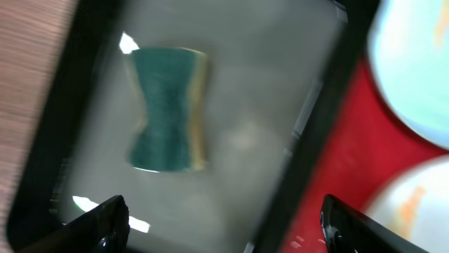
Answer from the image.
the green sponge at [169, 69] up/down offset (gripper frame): 0.037m up.
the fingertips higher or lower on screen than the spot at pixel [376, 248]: Higher.
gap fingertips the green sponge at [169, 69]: 0.112m.
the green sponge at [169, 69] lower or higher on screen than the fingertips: Higher.
